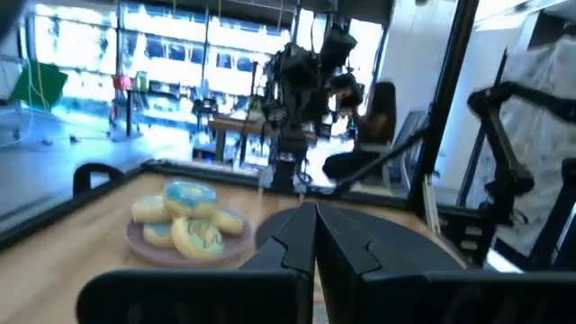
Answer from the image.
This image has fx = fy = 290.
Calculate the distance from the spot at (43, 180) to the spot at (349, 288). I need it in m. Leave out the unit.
3.31
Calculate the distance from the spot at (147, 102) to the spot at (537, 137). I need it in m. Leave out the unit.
4.45
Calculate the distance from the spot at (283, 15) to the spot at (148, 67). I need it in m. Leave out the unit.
1.93
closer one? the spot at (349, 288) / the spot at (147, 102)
spot at (349, 288)
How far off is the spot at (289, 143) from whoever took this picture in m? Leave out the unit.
0.73
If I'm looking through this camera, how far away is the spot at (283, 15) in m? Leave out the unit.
3.74
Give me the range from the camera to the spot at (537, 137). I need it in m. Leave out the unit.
2.44
